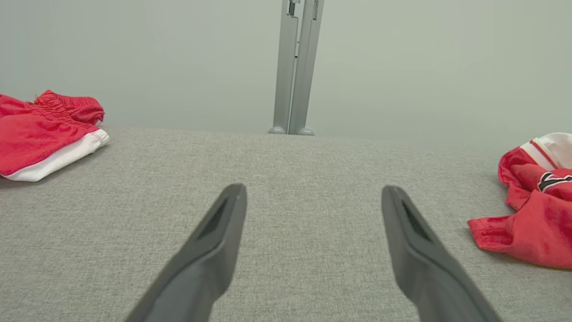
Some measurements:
1. How far into the scene is the point at 326,85, counting from the camera?
That's 28.3 inches.
2. How far into the scene is the point at 70,223, counting from the camera?
That's 10.0 inches.
3. How far into the scene is the point at 409,14, counting from the camera?
That's 26.0 inches.
